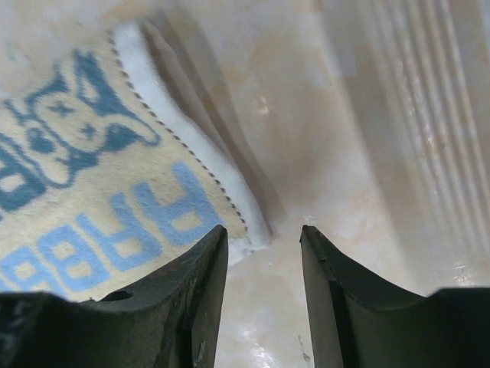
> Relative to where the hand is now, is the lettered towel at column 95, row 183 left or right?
left
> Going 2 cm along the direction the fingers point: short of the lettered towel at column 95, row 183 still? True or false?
true
